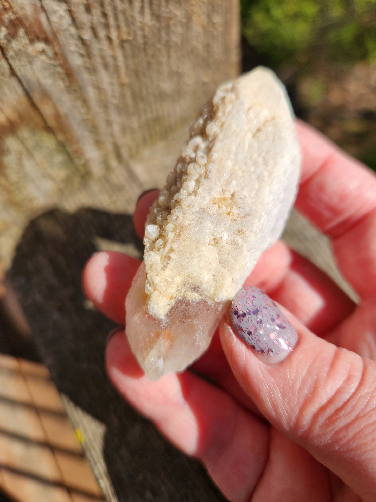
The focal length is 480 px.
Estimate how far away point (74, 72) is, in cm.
10.8
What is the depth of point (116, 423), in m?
0.119
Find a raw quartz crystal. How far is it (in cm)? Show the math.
Location: (213, 219)
Edges: (148, 375), (273, 74)
Size in pixels = √((273 - 148)² + (375 - 74)²) = 326 px
True size ≈ 6.6 cm
Depth = focal length · true size / size in pixels = 480 · 6.6 / 326 = 9.7 cm
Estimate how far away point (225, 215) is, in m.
0.096
